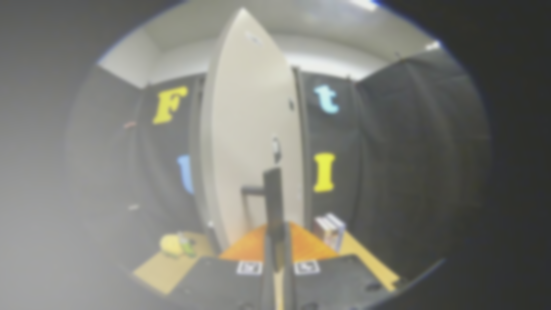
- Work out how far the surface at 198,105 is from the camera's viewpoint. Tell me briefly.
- Looks like 42.9 centimetres.
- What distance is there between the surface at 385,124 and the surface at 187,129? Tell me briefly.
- approx 131.7 centimetres
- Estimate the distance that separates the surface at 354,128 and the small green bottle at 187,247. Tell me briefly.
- Roughly 137.1 centimetres in a straight line.
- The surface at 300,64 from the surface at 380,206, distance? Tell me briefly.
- About 140.2 centimetres apart.
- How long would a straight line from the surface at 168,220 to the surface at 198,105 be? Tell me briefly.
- Close to 97.1 centimetres.
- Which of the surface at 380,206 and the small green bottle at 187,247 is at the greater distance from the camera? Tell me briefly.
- The surface at 380,206, by depth.
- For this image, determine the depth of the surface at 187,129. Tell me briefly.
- Depth: 82.7 centimetres.
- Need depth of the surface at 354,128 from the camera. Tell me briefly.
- It's roughly 99.6 centimetres from the lens.
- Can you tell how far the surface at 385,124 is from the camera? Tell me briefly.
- It's about 79.8 centimetres away.
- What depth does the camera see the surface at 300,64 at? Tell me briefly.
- Its depth is about 99.6 centimetres.
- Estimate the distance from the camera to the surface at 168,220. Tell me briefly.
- Roughly 77.1 centimetres from the viewpoint.
